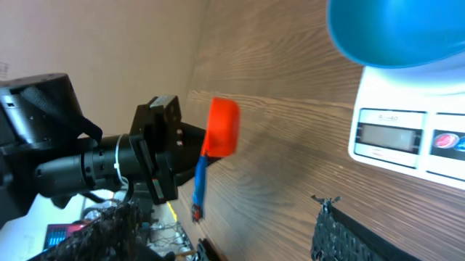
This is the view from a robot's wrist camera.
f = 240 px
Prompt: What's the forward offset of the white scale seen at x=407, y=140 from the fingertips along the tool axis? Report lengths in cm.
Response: 13.3 centimeters

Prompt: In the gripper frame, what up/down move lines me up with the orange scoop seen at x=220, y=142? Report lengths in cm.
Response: down by 3.5 centimeters

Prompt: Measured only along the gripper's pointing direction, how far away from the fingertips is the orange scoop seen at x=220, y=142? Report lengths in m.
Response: 0.130 meters

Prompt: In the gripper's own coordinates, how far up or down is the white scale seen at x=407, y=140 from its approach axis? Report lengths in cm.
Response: down by 3.4 centimeters

